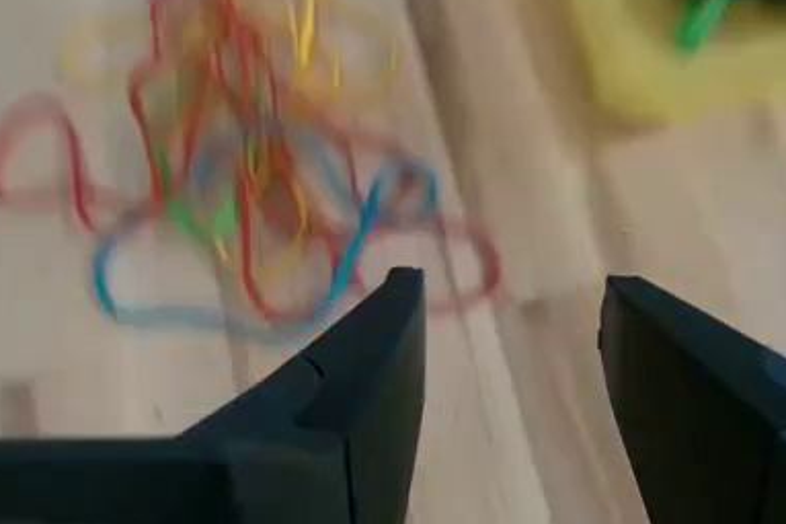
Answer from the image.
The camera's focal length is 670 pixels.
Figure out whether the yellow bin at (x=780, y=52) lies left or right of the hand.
Right.
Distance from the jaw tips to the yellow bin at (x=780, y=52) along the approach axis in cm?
13.1 centimetres.
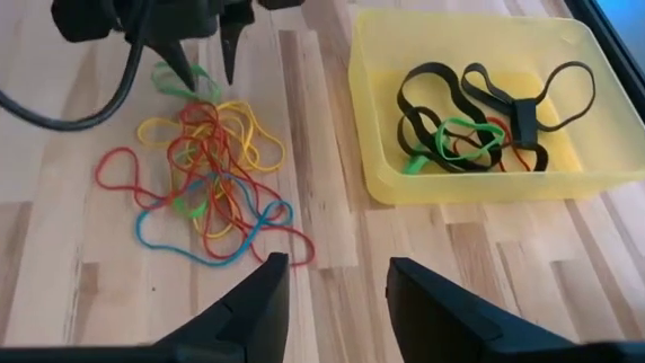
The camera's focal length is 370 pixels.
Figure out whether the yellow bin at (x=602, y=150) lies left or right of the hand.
Right.
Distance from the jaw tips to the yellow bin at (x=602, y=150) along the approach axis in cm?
26.7 centimetres.
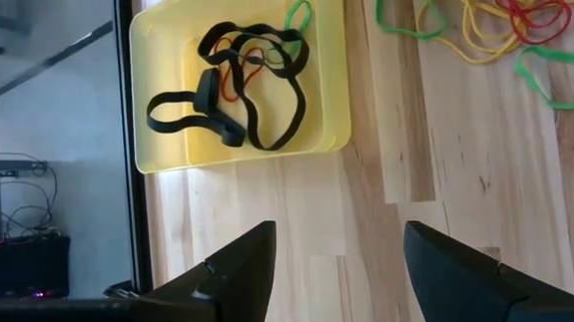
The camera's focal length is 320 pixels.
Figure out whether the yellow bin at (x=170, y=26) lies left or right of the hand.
Left.
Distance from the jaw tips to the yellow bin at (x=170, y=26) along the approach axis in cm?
34.2 centimetres.
